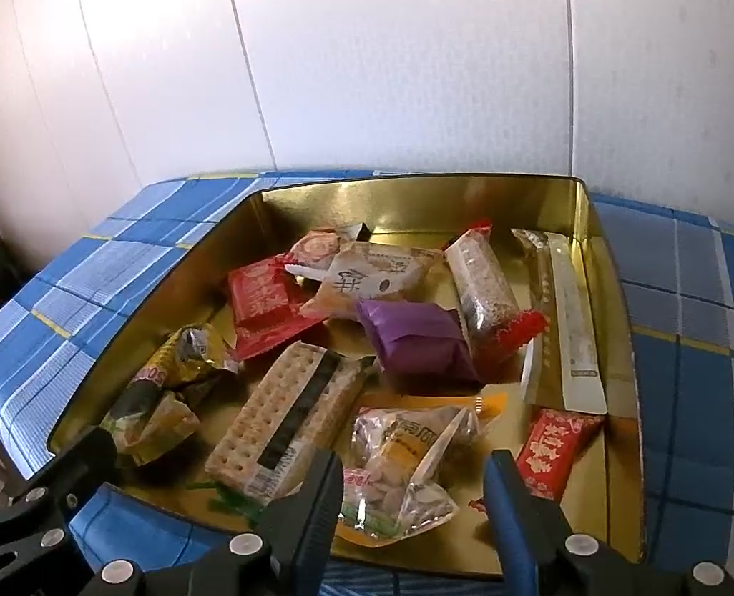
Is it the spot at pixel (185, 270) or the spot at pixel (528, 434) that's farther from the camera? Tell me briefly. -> the spot at pixel (185, 270)
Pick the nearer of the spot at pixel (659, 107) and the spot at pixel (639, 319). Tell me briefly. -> Closer: the spot at pixel (639, 319)
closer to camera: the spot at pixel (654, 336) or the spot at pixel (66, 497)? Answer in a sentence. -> That would be the spot at pixel (66, 497).
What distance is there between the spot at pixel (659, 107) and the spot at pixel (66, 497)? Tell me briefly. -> Straight line: 18.8 inches.
